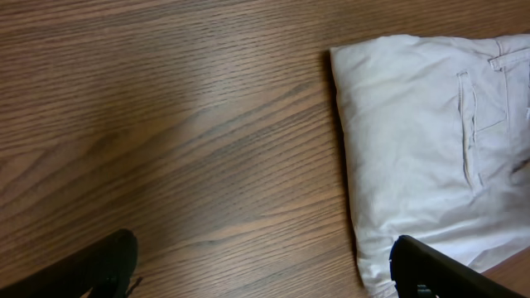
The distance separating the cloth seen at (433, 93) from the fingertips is 11.7 inches.
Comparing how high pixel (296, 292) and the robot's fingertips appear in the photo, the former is lower.
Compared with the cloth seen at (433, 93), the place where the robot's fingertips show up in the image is lower.
